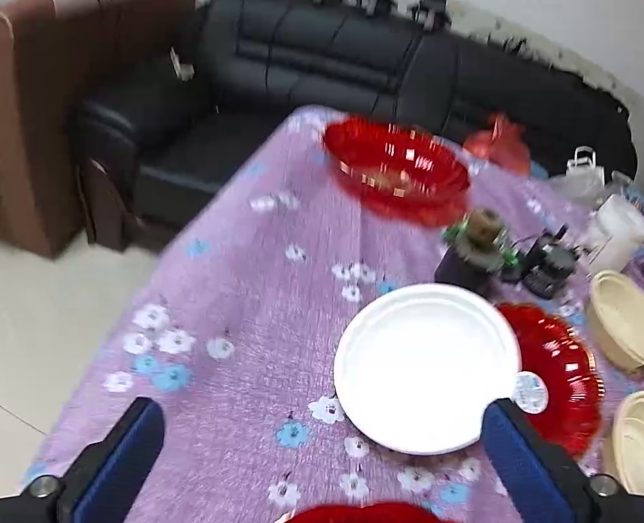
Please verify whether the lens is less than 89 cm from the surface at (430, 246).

Yes.

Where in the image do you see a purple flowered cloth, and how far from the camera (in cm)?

(230, 305), 31.9 cm

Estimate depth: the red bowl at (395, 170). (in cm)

About 55.8 cm.

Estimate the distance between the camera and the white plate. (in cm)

About 27.2 cm.

